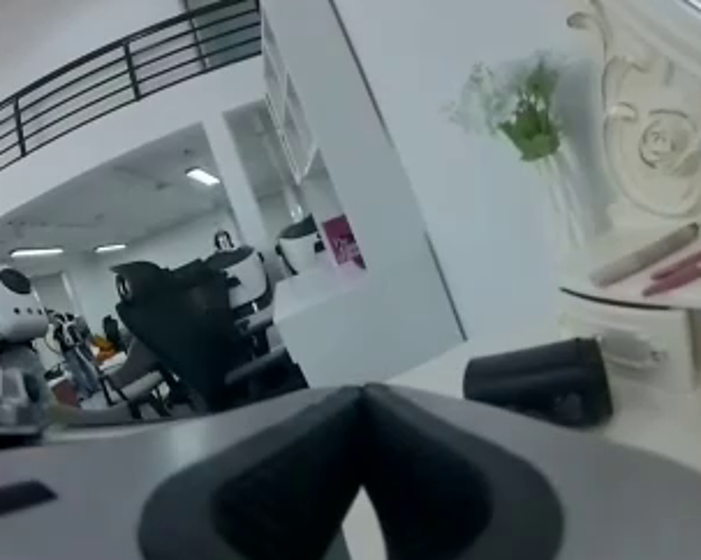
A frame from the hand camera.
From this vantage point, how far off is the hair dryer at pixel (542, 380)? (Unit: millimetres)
Roughly 254 millimetres from the viewpoint.
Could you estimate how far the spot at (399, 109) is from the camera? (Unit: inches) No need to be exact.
The camera is 39 inches from the spot at (399, 109).
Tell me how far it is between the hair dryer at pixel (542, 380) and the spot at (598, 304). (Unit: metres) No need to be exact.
Approximately 0.10 metres.
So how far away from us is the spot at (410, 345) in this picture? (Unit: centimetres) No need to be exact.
Close to 127 centimetres.
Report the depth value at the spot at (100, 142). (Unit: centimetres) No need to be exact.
Estimated at 299 centimetres.
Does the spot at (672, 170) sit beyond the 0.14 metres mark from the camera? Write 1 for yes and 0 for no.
1
